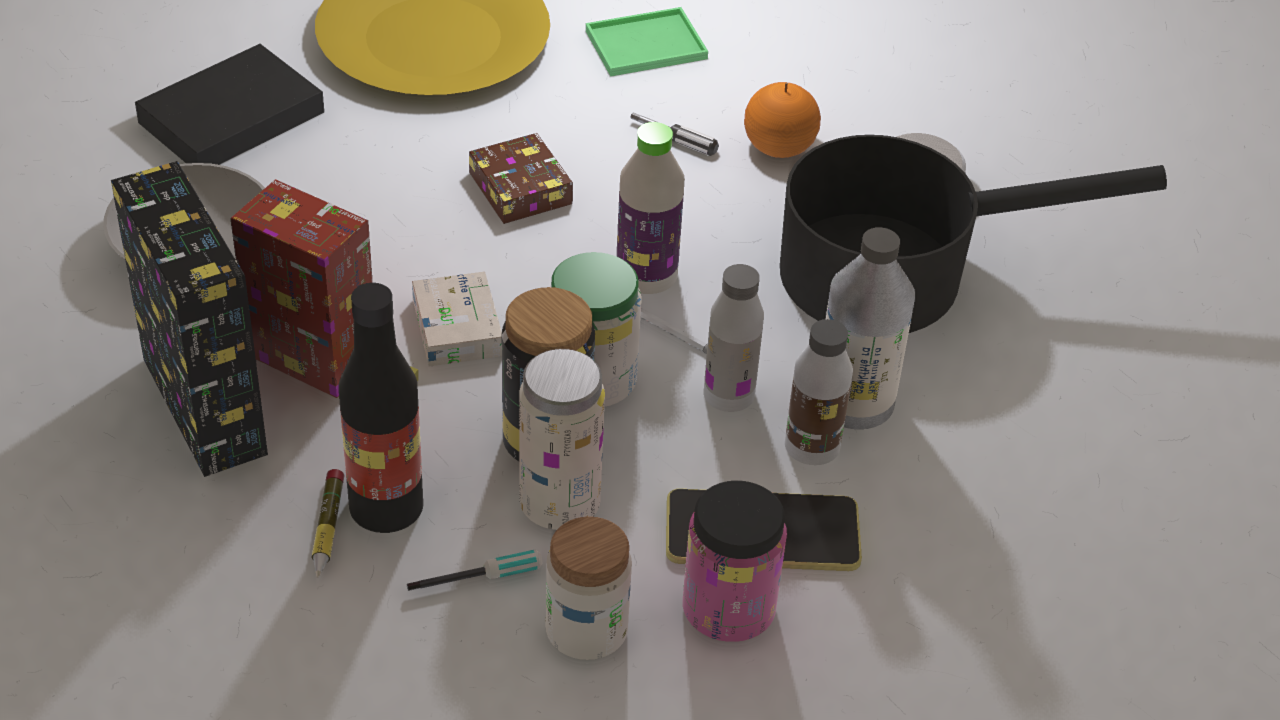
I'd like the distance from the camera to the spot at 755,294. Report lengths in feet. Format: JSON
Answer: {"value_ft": 5.5}
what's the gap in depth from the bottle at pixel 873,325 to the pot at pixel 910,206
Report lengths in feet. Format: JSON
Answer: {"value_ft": 0.8}
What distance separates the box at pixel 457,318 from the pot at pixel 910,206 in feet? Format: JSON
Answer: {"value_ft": 1.5}
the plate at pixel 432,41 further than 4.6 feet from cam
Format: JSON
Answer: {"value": true}
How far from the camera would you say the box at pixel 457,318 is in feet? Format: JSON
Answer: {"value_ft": 5.8}
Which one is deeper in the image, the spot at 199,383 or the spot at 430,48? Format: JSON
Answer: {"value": "spot at 430,48"}
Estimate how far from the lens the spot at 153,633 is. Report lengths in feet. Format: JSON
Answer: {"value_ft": 5.1}
